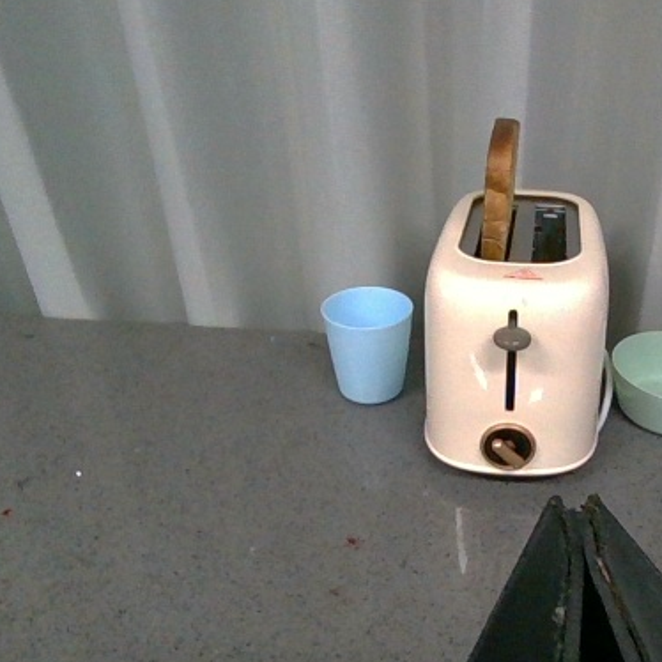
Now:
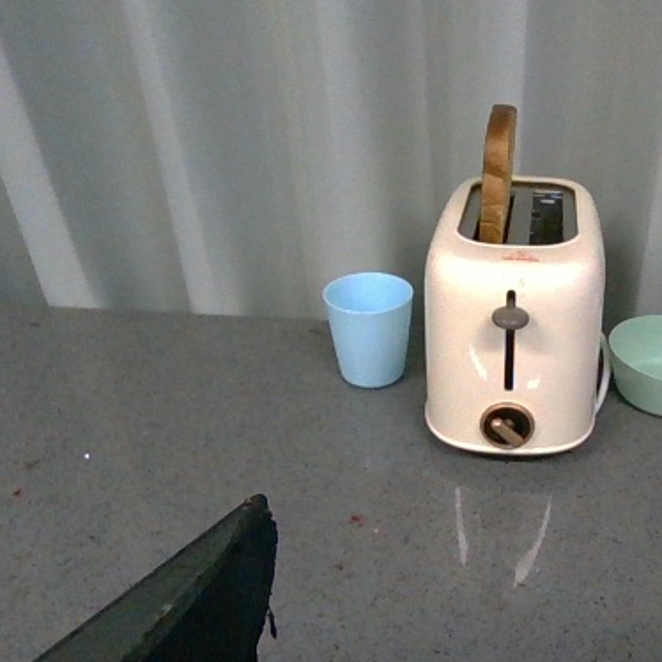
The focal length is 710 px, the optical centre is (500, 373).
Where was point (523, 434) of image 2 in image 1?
[524, 455]
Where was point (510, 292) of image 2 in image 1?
[512, 312]
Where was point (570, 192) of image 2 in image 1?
[573, 206]
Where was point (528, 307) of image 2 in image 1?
[530, 327]
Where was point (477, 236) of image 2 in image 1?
[478, 252]
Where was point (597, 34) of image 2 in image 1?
[601, 46]
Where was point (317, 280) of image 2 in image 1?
[316, 293]
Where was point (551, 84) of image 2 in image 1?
[554, 96]
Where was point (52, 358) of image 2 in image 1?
[45, 371]
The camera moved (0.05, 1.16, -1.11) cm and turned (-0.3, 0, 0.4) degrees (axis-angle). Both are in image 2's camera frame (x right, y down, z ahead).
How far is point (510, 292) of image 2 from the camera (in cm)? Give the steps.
Match in image 1: (512, 312)
Lens distortion: small
With the camera's turn undone = (512, 312) rotated by (0.3, 0, -0.4) degrees = (512, 308)
Disparity in y = 308 - 292 = 16 px
Pixels from centre = 308 - 373 = -65 px
Depth = (focal length * move down - pixels from centre * move ahead) / disparity = (710 * 1.16 - (-65) * (-1.11)) / 16 = (823.6 - 72.15) / 16 = 751.45 / 16 = 47.0 cm
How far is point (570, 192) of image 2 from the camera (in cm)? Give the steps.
Match in image 1: (573, 206)
Lens distortion: small
With the camera's turn undone = (573, 206) rotated by (0.3, 0, -0.4) degrees = (572, 202)
Disparity in y = 202 - 192 = 10 px
Pixels from centre = 202 - 373 = -171 px
Depth = (focal length * move down - pixels from centre * move ahead) / disparity = (710 * 1.16 - (-171) * (-1.11)) / 10 = (823.6 - 189.81) / 10 = 633.79 / 10 = 63.4 cm
